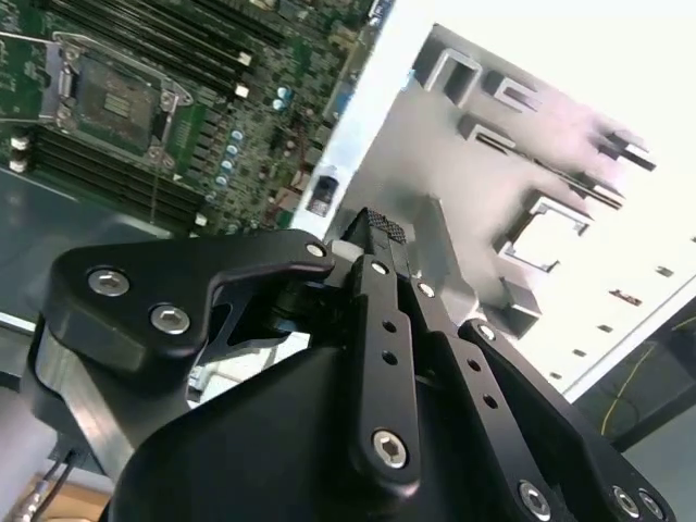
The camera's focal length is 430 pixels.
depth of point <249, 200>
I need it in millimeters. 369mm
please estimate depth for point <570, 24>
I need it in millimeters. 302mm
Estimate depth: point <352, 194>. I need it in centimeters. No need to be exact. 37cm
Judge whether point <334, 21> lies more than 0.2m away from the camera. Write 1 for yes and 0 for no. 1
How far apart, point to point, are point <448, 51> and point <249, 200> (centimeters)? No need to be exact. 19cm
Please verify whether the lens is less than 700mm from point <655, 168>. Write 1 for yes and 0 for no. 1
